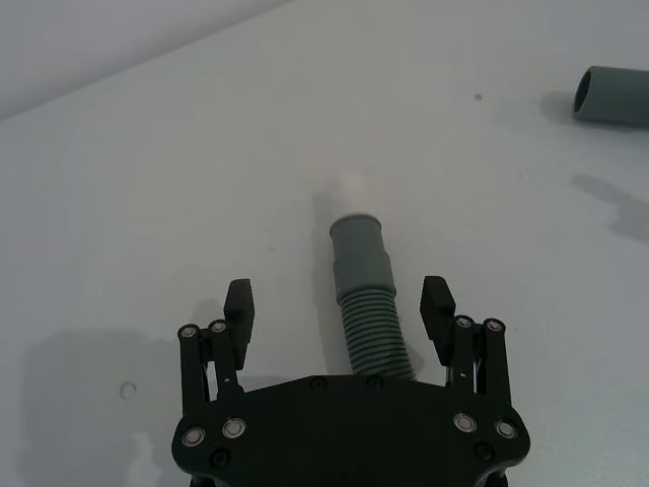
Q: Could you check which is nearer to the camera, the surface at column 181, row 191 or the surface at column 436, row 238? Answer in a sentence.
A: The surface at column 436, row 238 sits closer.
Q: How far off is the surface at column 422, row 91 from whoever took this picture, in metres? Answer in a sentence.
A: That's 0.281 meters.
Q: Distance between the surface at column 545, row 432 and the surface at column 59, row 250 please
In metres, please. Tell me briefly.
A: ~0.274 meters
